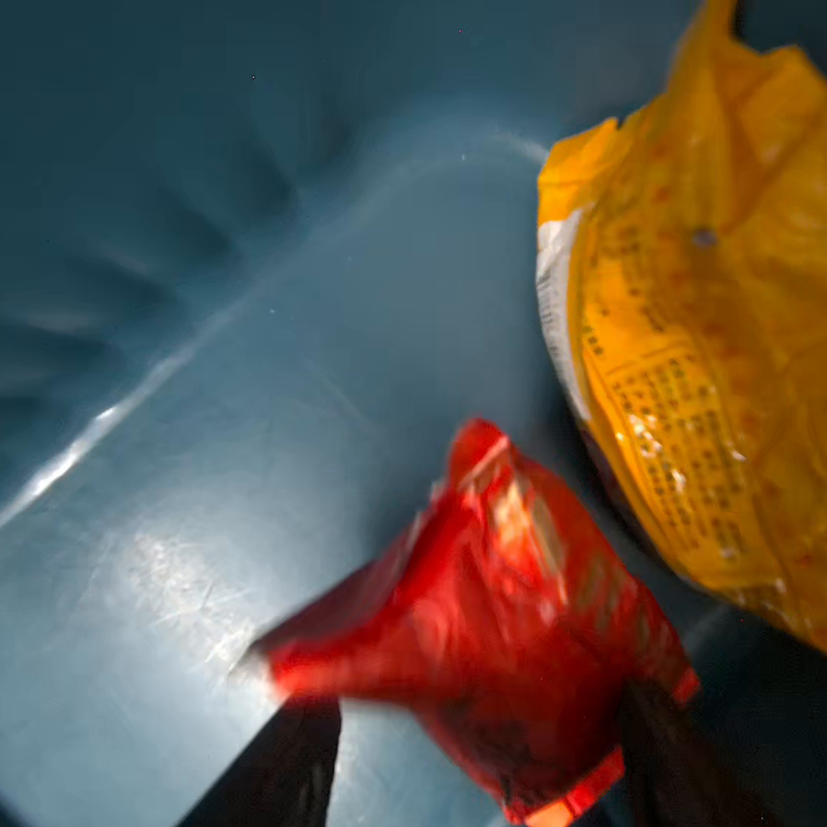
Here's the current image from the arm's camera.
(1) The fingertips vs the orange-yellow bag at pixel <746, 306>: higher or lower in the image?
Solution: lower
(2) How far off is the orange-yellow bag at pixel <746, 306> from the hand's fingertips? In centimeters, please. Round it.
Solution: 8 cm
